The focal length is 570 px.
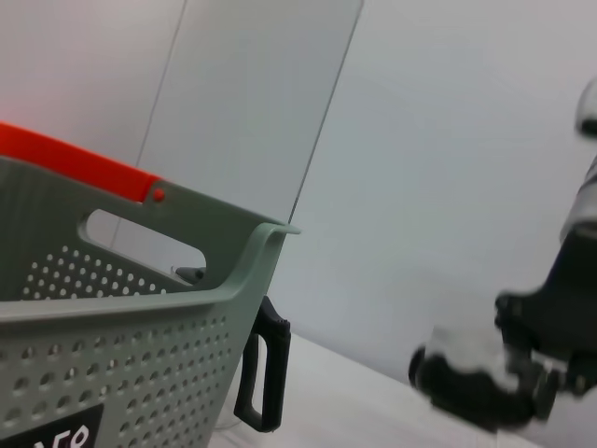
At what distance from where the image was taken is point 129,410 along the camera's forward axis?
0.237 meters

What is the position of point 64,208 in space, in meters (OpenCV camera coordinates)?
(-0.168, -0.014, 0.424)

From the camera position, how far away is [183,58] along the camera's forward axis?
1.890ft

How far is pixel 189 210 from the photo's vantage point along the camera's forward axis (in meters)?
0.391

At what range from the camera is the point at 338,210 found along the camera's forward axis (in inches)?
34.48

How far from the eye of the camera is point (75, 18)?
451 mm

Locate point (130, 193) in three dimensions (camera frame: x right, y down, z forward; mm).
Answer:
(-117, -24, 410)

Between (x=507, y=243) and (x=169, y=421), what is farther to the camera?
(x=507, y=243)

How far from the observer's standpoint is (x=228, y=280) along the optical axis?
28.0cm

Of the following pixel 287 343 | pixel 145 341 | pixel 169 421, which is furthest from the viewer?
pixel 287 343

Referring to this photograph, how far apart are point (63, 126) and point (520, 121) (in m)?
0.594

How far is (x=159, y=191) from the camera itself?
40.3 cm

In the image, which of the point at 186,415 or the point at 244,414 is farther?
the point at 244,414

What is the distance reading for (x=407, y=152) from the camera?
0.840m

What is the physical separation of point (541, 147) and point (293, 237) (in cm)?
37.9

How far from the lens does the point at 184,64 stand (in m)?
0.579

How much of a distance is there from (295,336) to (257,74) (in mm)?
402

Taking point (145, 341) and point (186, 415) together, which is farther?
point (186, 415)

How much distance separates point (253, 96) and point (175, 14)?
0.180m

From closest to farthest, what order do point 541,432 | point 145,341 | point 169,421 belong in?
1. point 145,341
2. point 169,421
3. point 541,432

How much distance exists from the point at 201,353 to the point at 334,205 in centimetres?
61.9

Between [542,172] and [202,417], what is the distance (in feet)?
2.070

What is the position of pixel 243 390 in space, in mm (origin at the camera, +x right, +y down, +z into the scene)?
(-41, 137, 477)
